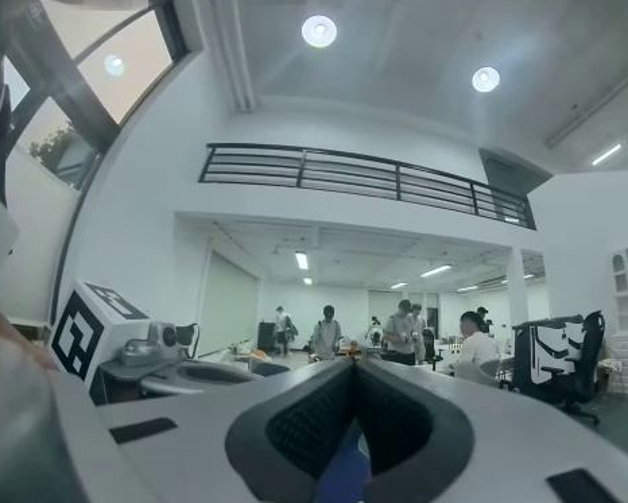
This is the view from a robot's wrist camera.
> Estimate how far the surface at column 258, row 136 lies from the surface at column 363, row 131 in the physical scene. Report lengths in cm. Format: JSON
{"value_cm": 204.2}
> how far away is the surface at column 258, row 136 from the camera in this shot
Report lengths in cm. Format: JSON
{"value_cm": 363.7}
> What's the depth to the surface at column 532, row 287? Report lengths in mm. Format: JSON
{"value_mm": 4371}
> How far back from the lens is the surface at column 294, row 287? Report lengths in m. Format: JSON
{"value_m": 7.732}
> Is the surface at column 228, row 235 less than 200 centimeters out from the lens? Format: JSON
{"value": false}
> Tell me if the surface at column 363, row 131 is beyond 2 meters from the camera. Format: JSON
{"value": true}
